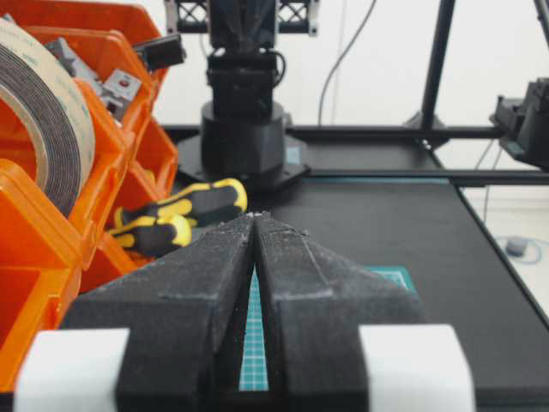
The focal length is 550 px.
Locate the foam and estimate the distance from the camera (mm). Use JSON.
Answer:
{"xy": [47, 121], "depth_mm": 238}

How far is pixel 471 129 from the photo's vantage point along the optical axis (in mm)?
980

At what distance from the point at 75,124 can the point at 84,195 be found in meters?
0.04

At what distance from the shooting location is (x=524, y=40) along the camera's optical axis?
1.86 m

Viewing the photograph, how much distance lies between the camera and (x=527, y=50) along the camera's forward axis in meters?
1.88

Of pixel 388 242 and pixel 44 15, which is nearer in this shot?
pixel 388 242

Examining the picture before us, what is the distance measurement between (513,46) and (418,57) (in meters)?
0.32

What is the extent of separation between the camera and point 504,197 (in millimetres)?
2273

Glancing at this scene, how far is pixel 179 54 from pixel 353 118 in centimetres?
173.5

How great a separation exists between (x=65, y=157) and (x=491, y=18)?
6.170ft

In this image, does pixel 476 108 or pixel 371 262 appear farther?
pixel 476 108

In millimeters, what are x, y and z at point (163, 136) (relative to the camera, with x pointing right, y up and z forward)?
(-95, 63, 513)

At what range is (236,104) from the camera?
77.8 centimetres

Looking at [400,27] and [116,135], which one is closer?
[116,135]

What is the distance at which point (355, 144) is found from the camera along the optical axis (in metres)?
0.94

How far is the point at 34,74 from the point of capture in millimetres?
227

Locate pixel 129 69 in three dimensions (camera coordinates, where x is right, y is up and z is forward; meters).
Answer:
(-0.096, 0.094, 0.387)

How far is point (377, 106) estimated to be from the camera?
2.08m
